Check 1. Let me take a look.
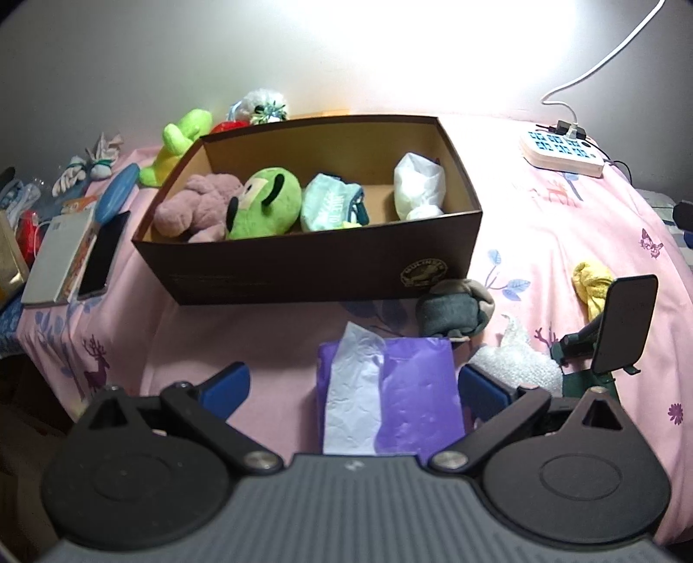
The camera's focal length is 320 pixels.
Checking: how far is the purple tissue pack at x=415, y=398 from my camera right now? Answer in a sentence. The camera is separated from the purple tissue pack at x=415, y=398 by 8.0 inches.
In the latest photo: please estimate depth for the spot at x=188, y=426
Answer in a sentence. Measured from the camera, the spot at x=188, y=426 is 2.8 inches away.
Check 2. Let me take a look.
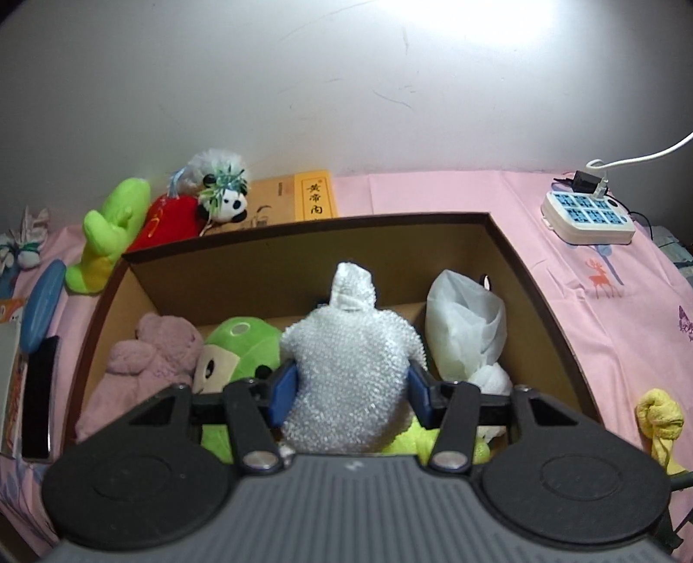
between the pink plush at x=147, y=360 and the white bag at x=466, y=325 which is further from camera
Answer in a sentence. Between the pink plush at x=147, y=360 and the white bag at x=466, y=325, the one lying at greater depth is the white bag.
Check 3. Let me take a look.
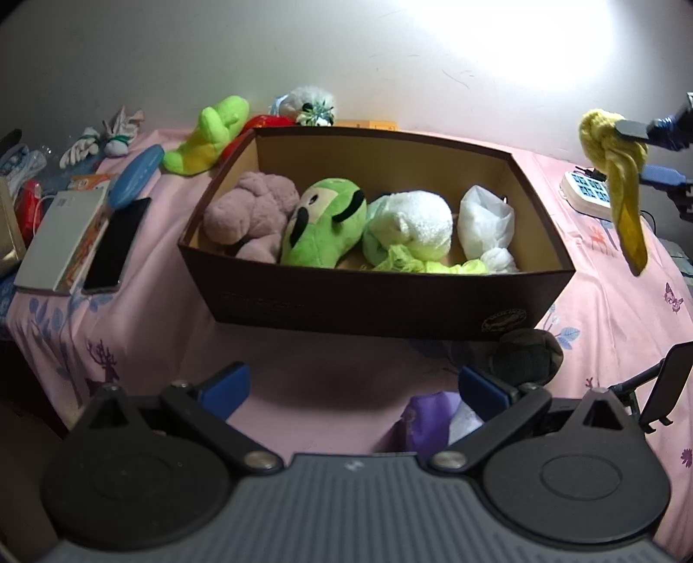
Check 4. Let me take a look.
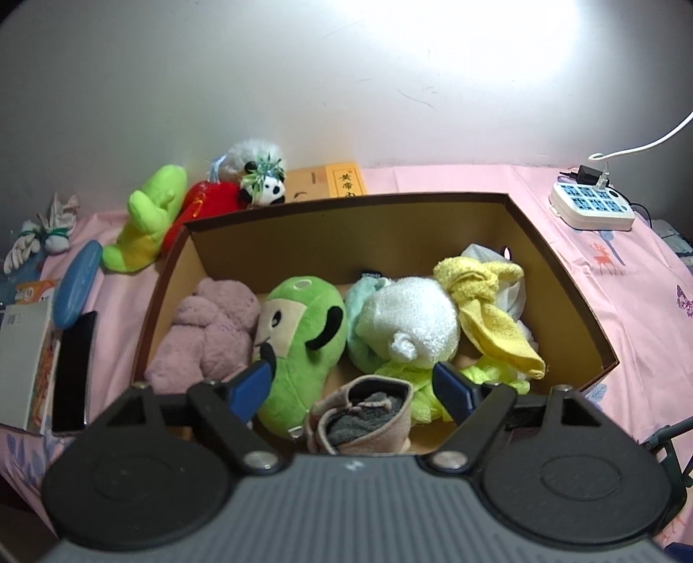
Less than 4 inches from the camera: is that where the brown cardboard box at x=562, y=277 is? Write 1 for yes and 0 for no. 0
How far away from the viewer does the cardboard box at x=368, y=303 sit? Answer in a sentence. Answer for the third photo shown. The camera is separated from the cardboard box at x=368, y=303 by 9.8 inches.
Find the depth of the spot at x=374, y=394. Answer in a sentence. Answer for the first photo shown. The camera's distance to the spot at x=374, y=394 comes out to 8.1 inches.
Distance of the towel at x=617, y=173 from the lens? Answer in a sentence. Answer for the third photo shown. The distance from the camera to the towel at x=617, y=173 is 6.3 inches.
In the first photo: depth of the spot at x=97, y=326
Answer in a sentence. The depth at the spot at x=97, y=326 is 13.4 inches.
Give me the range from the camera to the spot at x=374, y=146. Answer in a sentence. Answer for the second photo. Relative to the camera, the spot at x=374, y=146 sits at a depth of 18.5 inches.
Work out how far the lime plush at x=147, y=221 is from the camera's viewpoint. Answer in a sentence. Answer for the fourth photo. From the lens, the lime plush at x=147, y=221 is about 13.8 inches away.
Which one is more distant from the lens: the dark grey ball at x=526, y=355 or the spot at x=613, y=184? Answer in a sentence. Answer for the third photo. In terms of distance to the camera, between the dark grey ball at x=526, y=355 and the spot at x=613, y=184 the larger belongs to the dark grey ball at x=526, y=355.
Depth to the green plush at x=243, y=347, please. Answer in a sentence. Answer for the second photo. The green plush at x=243, y=347 is at a depth of 8.2 inches.
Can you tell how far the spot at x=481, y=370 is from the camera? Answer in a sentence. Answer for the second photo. The range from the camera to the spot at x=481, y=370 is 9.3 inches.
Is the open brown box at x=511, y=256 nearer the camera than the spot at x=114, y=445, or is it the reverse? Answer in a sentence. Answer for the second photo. In the depth comparison of the open brown box at x=511, y=256 and the spot at x=114, y=445, the closer one is the spot at x=114, y=445.
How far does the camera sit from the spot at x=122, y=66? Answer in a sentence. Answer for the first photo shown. Seen from the camera, the spot at x=122, y=66 lies at a depth of 17.2 inches.
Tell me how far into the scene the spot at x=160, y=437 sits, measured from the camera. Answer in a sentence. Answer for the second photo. The spot at x=160, y=437 has a depth from the camera of 2.4 inches.
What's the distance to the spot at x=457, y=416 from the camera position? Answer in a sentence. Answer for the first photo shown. Measured from the camera, the spot at x=457, y=416 is 7.8 inches away.
